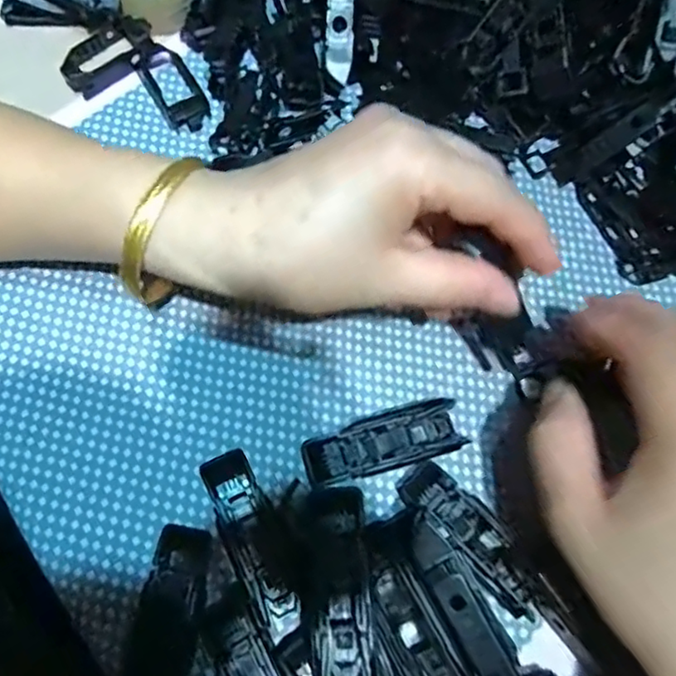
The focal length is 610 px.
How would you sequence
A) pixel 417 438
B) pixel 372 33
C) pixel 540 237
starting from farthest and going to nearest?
pixel 372 33 → pixel 417 438 → pixel 540 237

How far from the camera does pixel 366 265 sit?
7.78 inches

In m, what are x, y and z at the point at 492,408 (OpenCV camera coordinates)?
(0.067, 0.031, 0.272)

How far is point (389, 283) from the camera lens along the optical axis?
0.667 feet

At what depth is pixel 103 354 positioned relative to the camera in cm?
26.0

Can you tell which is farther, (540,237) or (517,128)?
(517,128)

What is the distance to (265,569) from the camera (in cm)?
22.9

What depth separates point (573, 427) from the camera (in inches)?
8.53

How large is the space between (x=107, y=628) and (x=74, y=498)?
5.0 centimetres

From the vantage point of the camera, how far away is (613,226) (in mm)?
302

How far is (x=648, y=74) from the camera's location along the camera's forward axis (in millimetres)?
293

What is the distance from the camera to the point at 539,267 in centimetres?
22.5

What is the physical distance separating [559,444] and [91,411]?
182mm

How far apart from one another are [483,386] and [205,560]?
13.8 cm

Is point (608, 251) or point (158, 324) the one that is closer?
point (158, 324)

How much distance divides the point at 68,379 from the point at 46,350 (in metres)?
0.017

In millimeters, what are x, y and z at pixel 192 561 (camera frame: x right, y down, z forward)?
(-57, 87, 236)

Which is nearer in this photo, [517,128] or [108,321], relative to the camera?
[108,321]

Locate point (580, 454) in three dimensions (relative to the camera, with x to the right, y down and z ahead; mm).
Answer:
(80, 39, 210)

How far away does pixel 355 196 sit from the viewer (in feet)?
0.617

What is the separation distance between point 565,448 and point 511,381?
6.6cm

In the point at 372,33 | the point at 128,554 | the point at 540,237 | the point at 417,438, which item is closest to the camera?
the point at 540,237

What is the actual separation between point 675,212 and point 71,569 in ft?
1.019
